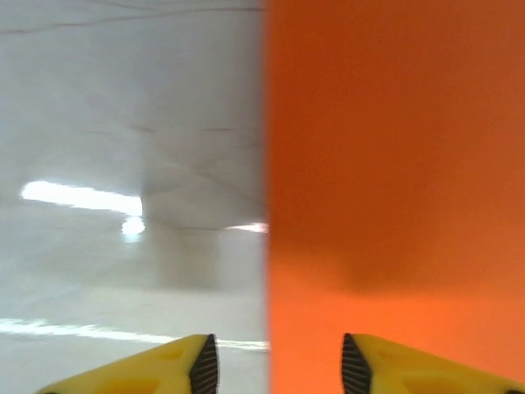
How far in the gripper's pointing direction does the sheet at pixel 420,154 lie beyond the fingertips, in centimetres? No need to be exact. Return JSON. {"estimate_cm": 2}
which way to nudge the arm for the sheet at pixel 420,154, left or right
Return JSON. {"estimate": "right"}
